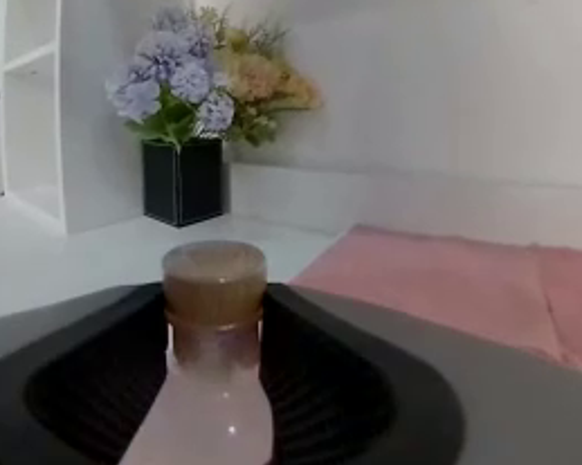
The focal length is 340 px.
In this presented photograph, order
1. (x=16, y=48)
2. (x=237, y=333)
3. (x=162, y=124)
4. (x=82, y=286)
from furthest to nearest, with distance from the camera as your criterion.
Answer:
1. (x=16, y=48)
2. (x=162, y=124)
3. (x=82, y=286)
4. (x=237, y=333)

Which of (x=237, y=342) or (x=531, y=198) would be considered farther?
(x=531, y=198)

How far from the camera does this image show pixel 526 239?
0.41 metres

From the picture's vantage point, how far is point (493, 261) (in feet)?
1.20

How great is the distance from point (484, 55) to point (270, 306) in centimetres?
43.5

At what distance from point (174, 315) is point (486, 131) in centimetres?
43.8

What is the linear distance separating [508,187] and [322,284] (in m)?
0.27

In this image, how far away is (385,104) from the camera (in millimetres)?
448

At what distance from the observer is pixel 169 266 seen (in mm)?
100

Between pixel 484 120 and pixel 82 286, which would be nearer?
pixel 82 286

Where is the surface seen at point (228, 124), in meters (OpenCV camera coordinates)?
(-0.074, -0.127, 0.386)

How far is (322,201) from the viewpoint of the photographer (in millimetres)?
523

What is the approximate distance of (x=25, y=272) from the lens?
34.0cm

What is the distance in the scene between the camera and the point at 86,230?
1.489 feet

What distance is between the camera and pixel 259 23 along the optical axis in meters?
0.49

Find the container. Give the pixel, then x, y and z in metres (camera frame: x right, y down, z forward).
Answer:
(214, 311), at (-0.022, 0.024, 0.101)

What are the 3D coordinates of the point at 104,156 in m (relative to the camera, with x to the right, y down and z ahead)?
(-0.278, -0.104, 0.449)

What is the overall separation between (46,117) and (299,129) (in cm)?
56.4
